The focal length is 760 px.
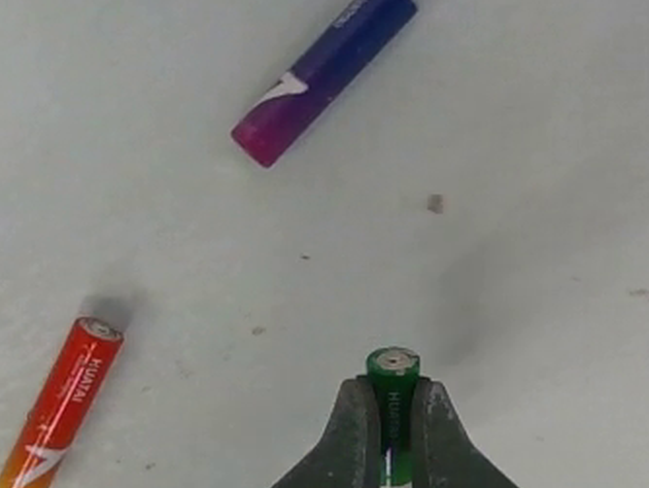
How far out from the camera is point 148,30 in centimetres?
15.0

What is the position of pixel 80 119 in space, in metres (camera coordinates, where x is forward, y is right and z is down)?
(0.152, -0.046, -0.023)

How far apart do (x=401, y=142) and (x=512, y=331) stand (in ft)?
0.171

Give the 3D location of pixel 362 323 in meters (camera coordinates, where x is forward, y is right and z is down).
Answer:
(0.170, 0.009, 0.018)

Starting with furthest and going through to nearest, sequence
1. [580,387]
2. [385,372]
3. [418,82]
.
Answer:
[580,387] → [418,82] → [385,372]

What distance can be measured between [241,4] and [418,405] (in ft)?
0.271

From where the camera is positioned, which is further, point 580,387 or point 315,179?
point 580,387

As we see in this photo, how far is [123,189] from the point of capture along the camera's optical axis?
15.6 centimetres

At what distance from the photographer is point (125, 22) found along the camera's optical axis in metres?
0.149

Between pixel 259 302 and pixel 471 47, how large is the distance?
0.227 ft

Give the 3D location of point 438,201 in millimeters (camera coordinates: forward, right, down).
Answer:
(165, 25, -9)

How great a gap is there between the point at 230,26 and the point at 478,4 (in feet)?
0.163

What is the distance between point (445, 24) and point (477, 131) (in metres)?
0.023

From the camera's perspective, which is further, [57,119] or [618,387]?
[618,387]

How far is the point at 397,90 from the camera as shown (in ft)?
0.518

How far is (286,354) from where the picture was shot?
0.170m

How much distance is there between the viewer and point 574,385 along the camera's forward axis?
181mm

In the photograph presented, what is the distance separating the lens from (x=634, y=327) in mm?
179

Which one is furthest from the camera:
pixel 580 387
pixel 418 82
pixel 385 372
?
pixel 580 387

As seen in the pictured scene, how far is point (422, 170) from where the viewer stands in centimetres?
16.3

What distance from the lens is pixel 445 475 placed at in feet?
0.300

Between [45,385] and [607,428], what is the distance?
132 millimetres

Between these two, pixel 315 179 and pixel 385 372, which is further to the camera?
pixel 315 179
